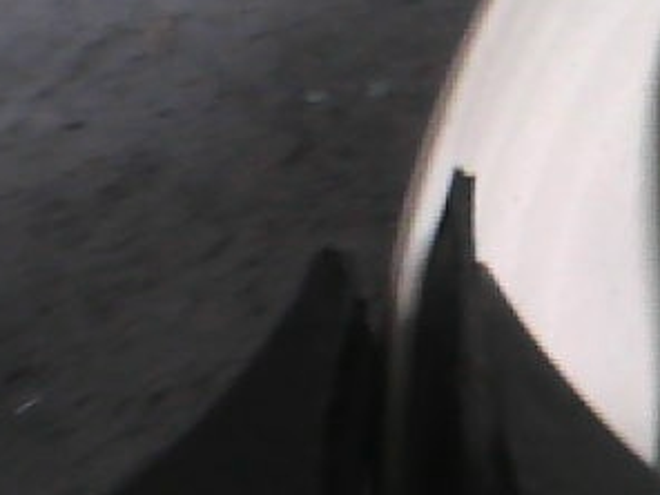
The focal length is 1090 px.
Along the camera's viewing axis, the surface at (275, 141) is 0.247 metres out.
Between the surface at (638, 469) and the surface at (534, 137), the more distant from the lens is the surface at (534, 137).
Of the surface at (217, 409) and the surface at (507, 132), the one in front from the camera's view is the surface at (217, 409).
